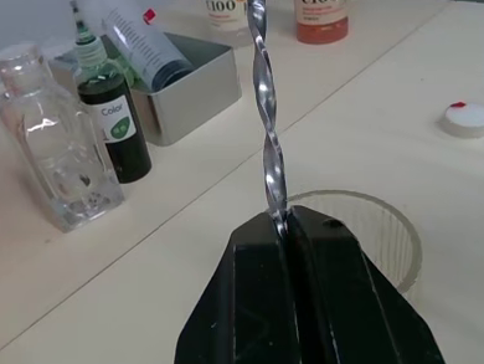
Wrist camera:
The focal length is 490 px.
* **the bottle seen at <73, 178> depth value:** 13.9 inches
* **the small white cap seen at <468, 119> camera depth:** 15.4 inches
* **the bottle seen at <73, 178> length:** 5.3 inches
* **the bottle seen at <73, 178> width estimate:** 2.0 inches
